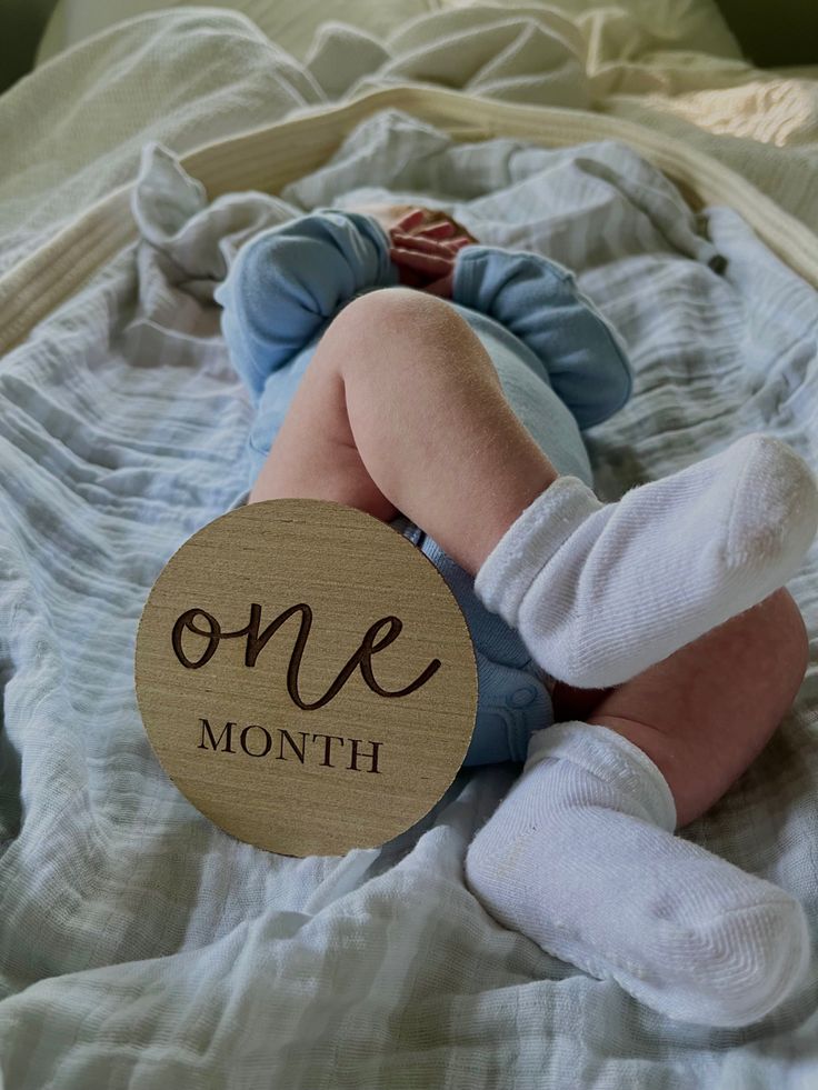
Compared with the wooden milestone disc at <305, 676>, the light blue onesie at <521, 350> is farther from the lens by 14.2cm.
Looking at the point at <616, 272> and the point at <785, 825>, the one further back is the point at <616, 272>.
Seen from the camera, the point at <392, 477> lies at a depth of 44.2cm.
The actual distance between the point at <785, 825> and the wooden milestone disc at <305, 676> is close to 14.0cm.
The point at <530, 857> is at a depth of 40.7cm.
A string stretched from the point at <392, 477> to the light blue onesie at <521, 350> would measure 14.6cm.
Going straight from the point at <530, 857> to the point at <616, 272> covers 39.4cm.
